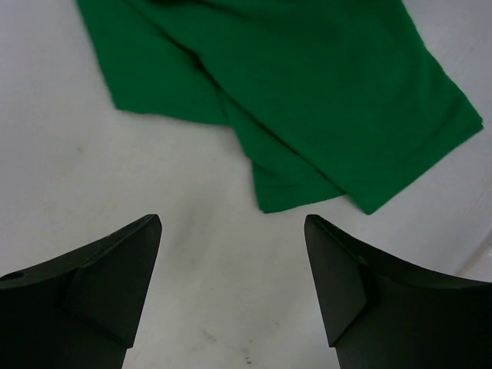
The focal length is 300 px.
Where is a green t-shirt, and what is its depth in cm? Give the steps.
Location: (330, 90)
Edges: (117, 106), (471, 106)
Size in pixels = 471 - 117 = 354 px
True size ~ 25.9 cm
Depth = focal length * true size / size in pixels = 300 * 25.9 / 354 = 21.9 cm
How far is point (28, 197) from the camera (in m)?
0.244
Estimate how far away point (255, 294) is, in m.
0.272
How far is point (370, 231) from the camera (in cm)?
25.4
